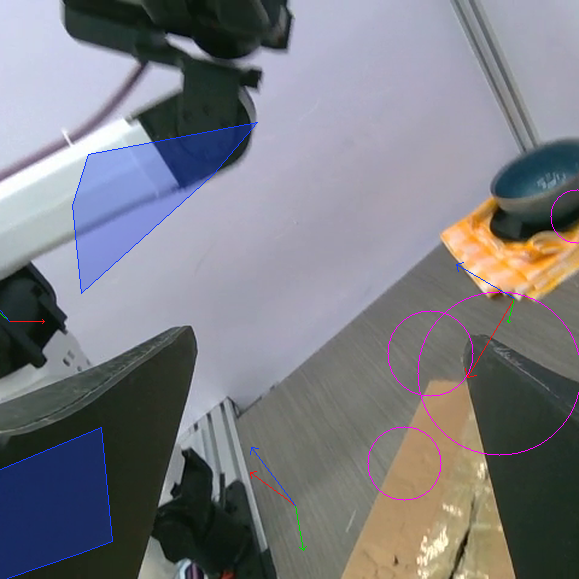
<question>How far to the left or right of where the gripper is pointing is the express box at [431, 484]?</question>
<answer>right: 3.0 inches</answer>
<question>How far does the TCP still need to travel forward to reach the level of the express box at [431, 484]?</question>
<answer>1.4 inches</answer>
